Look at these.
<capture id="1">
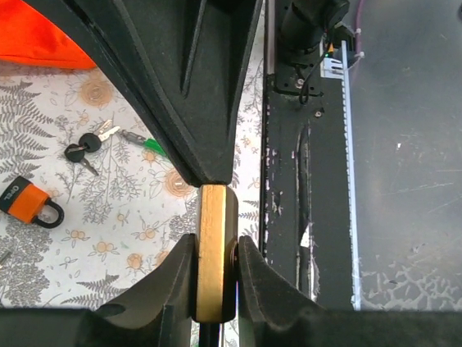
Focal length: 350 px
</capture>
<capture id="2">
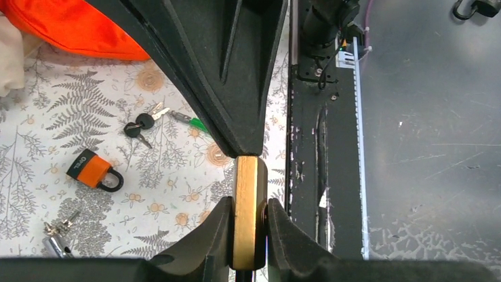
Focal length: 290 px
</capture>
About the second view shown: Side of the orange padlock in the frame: left.
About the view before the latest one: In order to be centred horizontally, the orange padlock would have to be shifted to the right.
